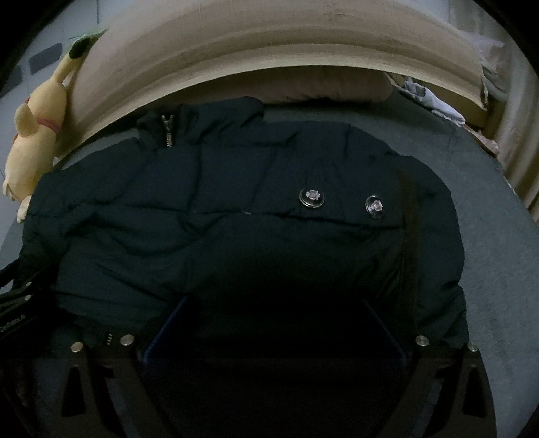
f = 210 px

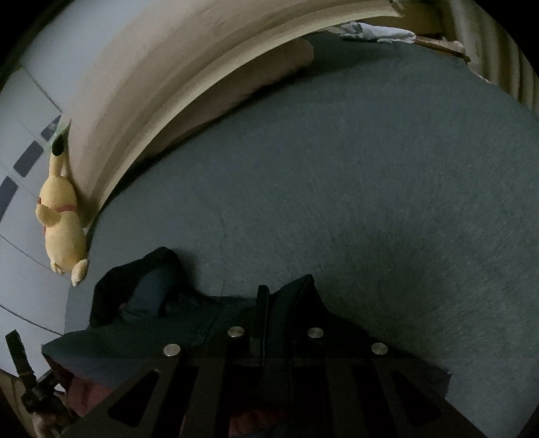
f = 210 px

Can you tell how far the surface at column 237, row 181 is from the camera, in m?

~0.239 m

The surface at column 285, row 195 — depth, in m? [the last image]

~0.197 m

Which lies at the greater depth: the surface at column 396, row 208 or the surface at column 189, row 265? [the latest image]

the surface at column 189, row 265

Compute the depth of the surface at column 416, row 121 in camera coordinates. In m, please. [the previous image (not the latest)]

~0.282 m

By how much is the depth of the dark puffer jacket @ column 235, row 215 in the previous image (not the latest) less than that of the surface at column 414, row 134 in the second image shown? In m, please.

0.032 m

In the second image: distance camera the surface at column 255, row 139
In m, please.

~0.270 m

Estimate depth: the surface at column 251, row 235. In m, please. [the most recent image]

~0.191 m

